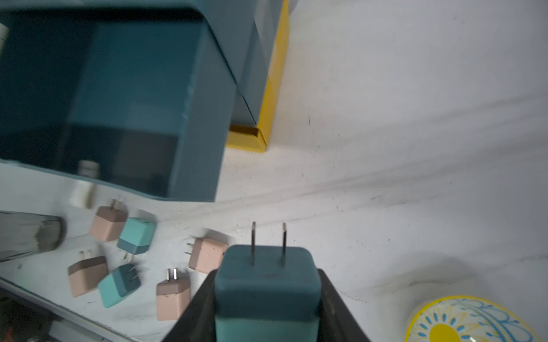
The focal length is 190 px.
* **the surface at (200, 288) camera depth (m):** 0.079
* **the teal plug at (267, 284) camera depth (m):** 0.068
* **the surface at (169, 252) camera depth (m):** 0.308
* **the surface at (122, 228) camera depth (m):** 0.333
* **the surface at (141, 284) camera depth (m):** 0.306
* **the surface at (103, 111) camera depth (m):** 0.196
